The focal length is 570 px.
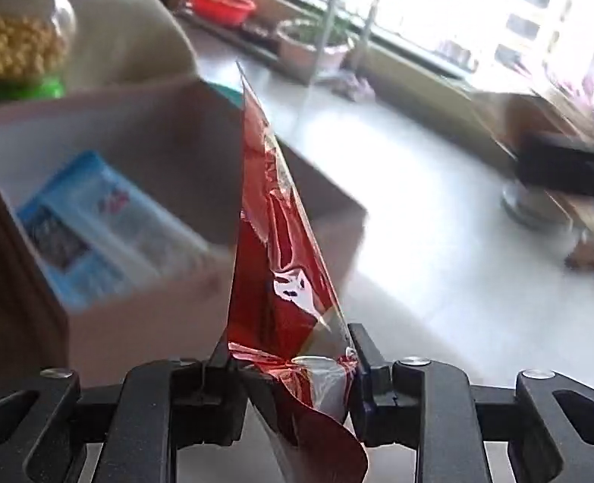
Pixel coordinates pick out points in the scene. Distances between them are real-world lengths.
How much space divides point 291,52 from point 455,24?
0.769m

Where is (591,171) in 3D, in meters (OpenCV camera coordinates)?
(0.087, -0.019, 0.151)

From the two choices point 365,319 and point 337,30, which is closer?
point 365,319

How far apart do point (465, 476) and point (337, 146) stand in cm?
189.1

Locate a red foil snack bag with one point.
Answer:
(282,276)

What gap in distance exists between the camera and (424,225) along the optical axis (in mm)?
1654

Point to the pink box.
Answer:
(168,298)

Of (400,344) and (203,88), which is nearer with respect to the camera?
(400,344)

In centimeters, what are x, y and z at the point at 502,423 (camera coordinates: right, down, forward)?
(3.7, 3.3, 9.4)

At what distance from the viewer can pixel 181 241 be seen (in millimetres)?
335

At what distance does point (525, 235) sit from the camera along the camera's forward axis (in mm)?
1759

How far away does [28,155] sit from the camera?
0.373 meters

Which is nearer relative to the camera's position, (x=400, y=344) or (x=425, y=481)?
(x=425, y=481)

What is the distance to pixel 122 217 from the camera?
341 mm

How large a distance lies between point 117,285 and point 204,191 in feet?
0.513

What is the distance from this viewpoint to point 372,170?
1.849 metres

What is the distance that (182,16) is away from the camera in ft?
8.960

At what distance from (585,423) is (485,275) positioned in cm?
151.7

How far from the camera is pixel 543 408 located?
0.083 m
